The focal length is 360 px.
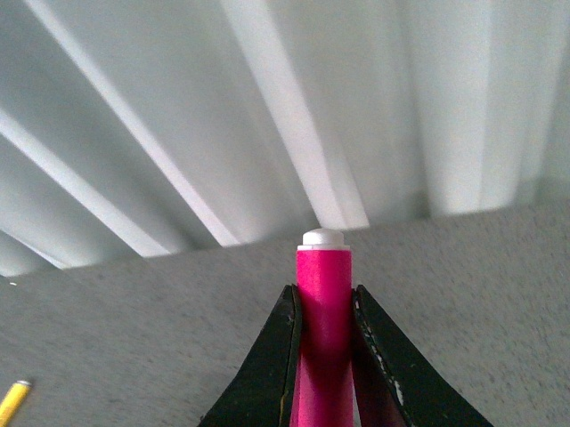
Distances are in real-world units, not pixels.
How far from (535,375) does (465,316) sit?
0.06m

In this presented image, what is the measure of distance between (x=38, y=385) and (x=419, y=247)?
48.6cm

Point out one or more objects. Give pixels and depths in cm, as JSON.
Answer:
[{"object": "pink pen", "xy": [324, 267], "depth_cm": 9.1}]

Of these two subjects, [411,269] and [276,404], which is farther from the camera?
[411,269]

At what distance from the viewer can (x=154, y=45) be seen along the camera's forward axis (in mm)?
298

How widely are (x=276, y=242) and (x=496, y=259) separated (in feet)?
0.79

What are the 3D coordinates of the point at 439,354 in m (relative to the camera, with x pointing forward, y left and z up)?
(0.296, -0.130, -0.115)

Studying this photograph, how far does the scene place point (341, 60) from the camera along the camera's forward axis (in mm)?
299

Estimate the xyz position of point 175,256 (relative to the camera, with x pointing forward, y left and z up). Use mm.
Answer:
(505, 157, -56)

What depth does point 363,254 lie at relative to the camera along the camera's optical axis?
1.275 feet

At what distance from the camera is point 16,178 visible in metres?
0.46

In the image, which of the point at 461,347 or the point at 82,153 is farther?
the point at 82,153

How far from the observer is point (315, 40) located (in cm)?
27.6

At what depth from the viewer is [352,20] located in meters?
0.28

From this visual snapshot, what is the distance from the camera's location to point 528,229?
33.6cm

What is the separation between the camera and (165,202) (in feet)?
1.61

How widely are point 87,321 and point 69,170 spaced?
0.709 ft
